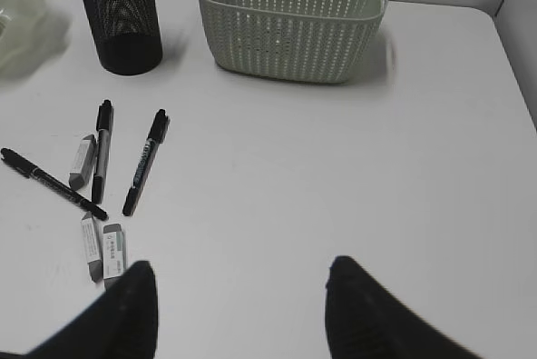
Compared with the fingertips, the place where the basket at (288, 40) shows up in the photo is higher.
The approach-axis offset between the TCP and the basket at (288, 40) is 15.0 in.
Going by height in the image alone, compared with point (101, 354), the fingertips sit higher.
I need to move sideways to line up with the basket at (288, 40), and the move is 2.0 in to the right.
